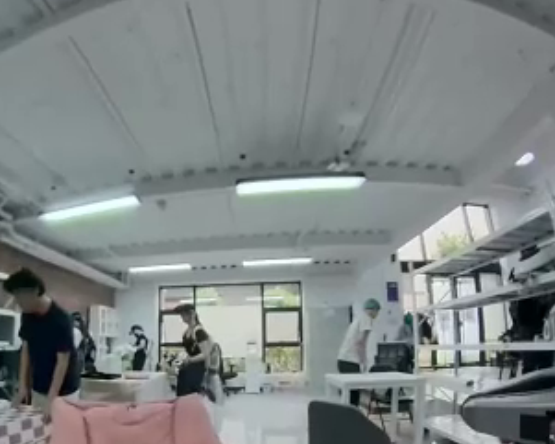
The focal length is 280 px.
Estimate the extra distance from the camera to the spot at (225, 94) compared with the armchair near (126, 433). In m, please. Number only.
1.45
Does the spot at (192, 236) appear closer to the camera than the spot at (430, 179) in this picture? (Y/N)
N.
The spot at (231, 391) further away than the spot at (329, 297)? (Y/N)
N.
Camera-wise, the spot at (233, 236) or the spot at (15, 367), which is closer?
spot at (15, 367)
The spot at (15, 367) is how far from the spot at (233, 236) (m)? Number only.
3.79
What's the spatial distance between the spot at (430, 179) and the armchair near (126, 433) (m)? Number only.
3.61
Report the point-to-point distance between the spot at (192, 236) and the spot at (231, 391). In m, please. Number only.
3.11
